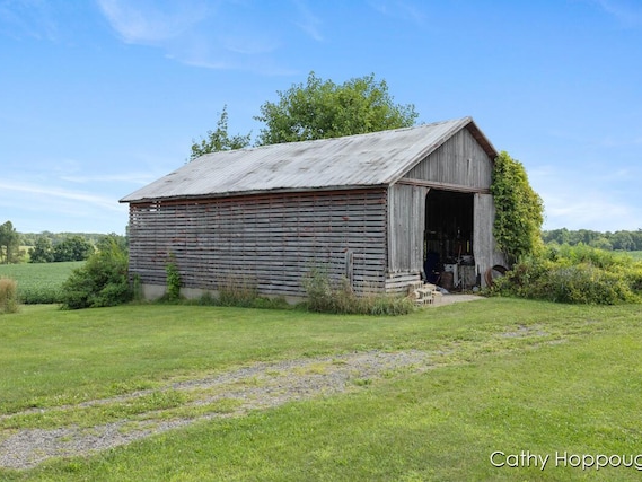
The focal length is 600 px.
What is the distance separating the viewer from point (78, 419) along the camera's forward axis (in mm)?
6138

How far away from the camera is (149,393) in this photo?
712 cm

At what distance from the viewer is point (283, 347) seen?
10009 mm

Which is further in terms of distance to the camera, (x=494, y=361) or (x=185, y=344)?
(x=185, y=344)

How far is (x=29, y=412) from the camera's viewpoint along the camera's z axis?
647 centimetres

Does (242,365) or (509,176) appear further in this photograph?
(509,176)

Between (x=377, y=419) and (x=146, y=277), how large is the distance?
18081 millimetres

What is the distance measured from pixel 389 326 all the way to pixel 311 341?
7.96 ft

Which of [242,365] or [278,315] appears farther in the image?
[278,315]

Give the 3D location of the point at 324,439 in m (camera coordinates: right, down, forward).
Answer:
(0.03, 1.75, 5.30)

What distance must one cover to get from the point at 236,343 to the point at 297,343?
1.10 m

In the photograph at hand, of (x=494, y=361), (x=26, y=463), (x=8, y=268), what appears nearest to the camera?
(x=26, y=463)

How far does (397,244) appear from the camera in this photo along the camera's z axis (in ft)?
52.3

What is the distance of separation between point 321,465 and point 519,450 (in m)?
1.70

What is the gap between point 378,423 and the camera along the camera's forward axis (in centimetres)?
571

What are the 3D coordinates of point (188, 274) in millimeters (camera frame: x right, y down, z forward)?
(-4596, 1177, 20820)

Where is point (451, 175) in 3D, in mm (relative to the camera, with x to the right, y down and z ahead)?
(4012, -2008, 18441)

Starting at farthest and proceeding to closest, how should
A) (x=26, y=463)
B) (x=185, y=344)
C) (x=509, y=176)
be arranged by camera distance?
(x=509, y=176) > (x=185, y=344) > (x=26, y=463)

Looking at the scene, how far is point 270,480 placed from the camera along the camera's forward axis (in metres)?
4.50

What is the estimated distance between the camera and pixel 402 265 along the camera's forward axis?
633 inches

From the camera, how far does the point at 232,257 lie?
19.2 meters

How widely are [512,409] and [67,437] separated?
439cm

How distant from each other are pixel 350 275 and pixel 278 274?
2.72 m
